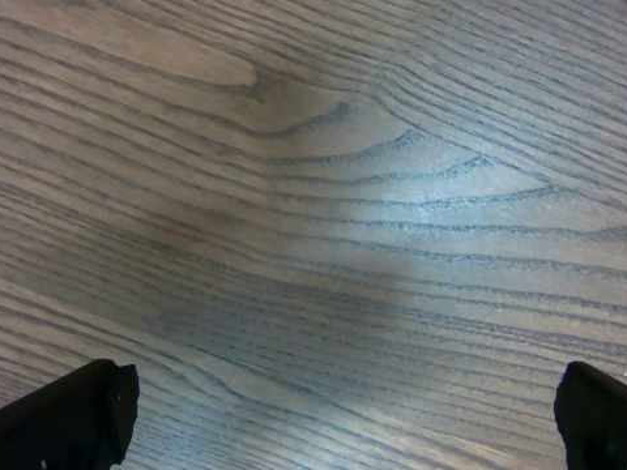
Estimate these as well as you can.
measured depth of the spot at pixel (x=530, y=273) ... 18cm
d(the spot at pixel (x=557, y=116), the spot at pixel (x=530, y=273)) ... 7cm
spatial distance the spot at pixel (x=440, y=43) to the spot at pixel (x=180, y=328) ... 16cm
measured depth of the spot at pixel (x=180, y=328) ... 19cm
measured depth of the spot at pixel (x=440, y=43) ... 17cm
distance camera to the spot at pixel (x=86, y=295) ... 19cm
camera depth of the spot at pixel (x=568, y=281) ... 18cm
